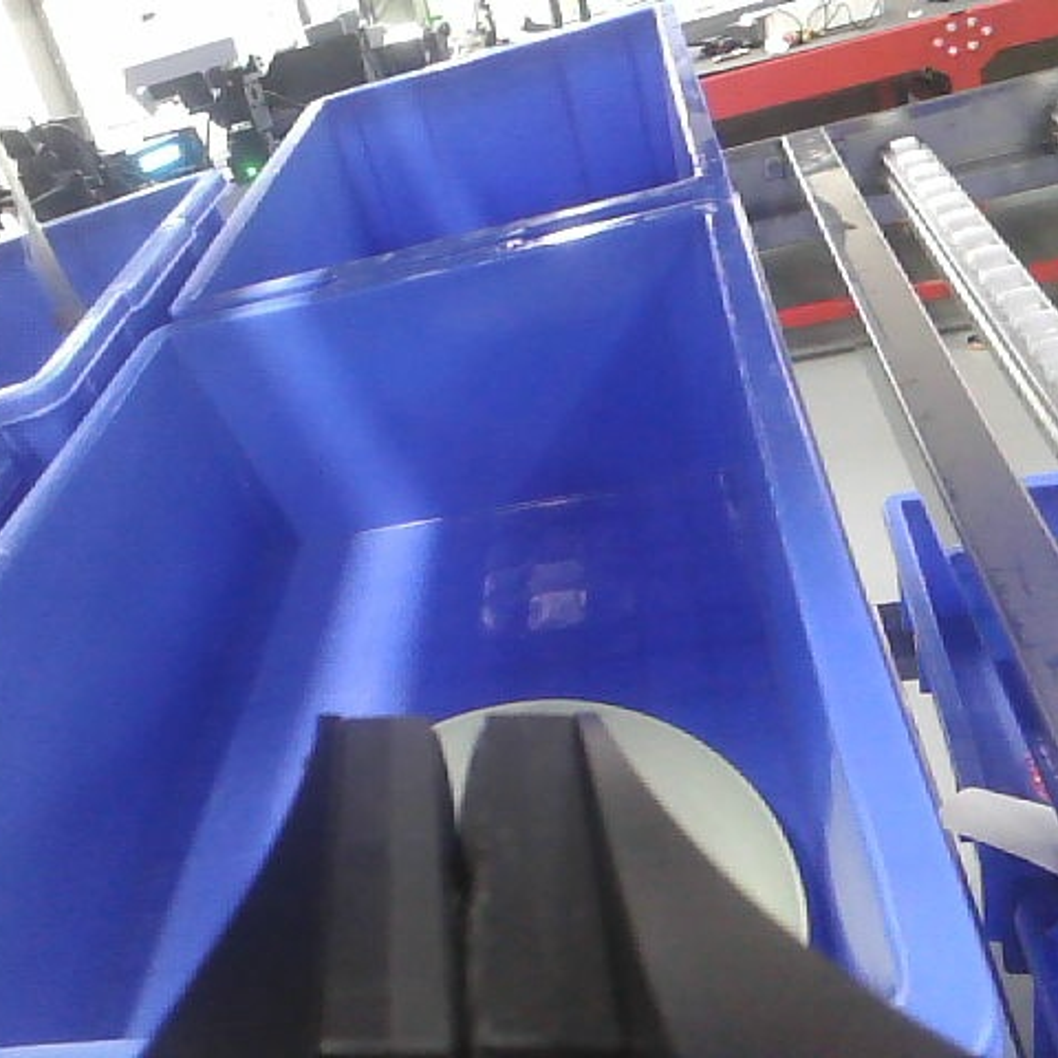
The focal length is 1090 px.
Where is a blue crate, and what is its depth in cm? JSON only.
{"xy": [580, 120], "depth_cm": 101.5}
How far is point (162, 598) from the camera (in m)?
0.593
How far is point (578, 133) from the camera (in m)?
1.021
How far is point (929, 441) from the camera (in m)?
0.618
